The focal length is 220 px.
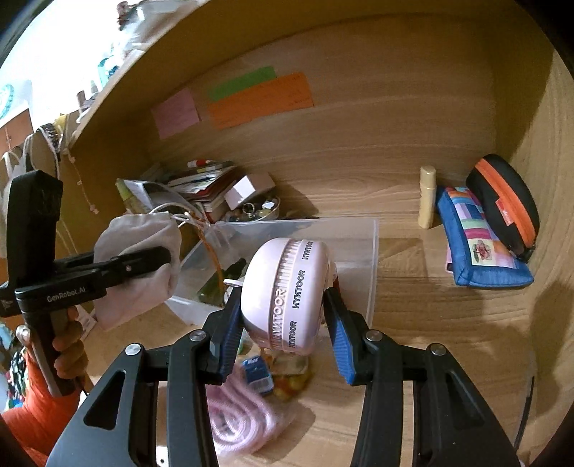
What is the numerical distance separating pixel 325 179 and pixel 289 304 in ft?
1.121

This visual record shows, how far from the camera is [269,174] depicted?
0.428 meters

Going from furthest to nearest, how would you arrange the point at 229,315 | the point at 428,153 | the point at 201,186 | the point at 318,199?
the point at 318,199
the point at 201,186
the point at 428,153
the point at 229,315

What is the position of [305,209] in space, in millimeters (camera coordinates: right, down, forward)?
(44, -61, 445)

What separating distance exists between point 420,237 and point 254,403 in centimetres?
32.5

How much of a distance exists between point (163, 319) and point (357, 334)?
0.351 meters

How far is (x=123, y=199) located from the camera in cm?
37.1

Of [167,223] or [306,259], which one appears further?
[167,223]

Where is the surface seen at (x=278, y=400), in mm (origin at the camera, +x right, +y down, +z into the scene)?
(-5, 165, 185)

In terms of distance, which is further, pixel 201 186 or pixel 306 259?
pixel 201 186

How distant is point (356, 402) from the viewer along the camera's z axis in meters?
0.163

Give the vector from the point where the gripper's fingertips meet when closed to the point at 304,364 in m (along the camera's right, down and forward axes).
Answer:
(0.021, 0.093, 0.076)

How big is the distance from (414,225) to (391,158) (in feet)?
0.395

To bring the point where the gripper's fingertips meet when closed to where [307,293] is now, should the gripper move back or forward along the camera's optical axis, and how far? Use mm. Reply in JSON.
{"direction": "back", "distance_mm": 42}

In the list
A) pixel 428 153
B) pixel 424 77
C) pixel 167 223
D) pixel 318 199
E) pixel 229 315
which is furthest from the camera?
pixel 318 199

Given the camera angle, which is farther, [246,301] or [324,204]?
[324,204]

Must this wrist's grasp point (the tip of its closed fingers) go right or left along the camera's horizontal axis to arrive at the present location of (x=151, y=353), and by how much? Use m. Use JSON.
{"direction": "left", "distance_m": 0.051}

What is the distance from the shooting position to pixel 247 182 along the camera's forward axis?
0.373m

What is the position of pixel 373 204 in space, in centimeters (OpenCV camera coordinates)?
(16.5, -6.4, 38.4)

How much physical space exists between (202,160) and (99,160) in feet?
0.888

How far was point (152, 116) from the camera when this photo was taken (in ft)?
1.381

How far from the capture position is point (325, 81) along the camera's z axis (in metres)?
0.278

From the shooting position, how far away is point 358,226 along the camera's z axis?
276mm

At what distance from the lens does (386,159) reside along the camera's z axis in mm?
324

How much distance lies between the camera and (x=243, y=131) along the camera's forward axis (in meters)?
0.387

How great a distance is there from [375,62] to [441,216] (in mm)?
252

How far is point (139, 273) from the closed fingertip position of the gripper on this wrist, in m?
0.114
